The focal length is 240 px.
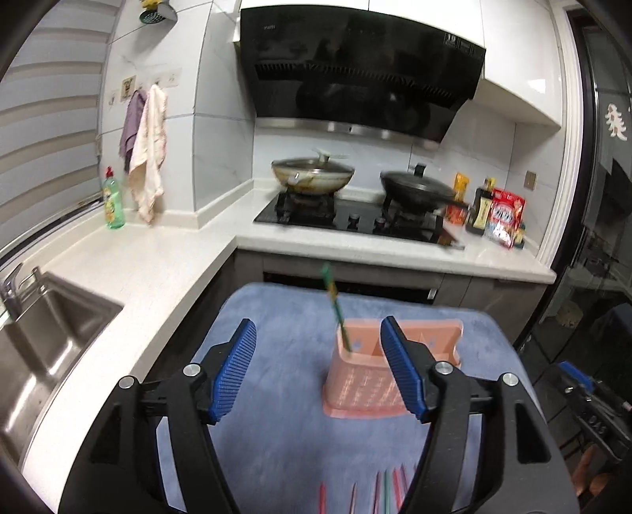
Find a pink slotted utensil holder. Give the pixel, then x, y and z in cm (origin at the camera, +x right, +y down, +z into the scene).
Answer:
(362,382), at (5.5, 15.3, 26.6)

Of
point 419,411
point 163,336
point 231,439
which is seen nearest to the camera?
point 419,411

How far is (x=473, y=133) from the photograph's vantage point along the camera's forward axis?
0.98m

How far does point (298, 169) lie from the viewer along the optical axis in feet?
2.59

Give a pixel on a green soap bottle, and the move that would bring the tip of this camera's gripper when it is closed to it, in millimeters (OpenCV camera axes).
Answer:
[113, 202], offset (-713, -226, 486)

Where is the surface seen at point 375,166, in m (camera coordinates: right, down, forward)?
(0.293, -0.448, 1.127)

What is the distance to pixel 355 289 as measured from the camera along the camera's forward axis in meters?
0.77

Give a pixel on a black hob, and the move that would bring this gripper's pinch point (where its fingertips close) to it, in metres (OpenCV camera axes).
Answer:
(356, 218), offset (0.133, -0.166, 0.681)

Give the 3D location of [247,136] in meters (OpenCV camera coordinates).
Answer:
(-0.323, -0.558, 0.995)

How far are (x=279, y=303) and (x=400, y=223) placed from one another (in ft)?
1.97

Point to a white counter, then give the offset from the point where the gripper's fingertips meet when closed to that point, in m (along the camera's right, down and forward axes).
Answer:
(158,269), offset (-0.373, -0.005, 0.355)

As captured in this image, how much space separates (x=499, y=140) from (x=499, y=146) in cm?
3.3

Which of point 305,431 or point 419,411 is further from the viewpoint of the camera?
point 305,431

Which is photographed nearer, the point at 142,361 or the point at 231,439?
the point at 231,439

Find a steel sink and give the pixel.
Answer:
(47, 340)

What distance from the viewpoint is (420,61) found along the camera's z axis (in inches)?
23.14

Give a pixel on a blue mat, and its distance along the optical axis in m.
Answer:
(277,435), 0.269 m

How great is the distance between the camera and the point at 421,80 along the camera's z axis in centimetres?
65.0

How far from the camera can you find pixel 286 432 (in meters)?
0.28

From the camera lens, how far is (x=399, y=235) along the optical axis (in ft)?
2.64

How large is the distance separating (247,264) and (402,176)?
639 mm

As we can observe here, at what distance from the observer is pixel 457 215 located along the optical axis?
102.6 cm

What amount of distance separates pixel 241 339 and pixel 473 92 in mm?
1050
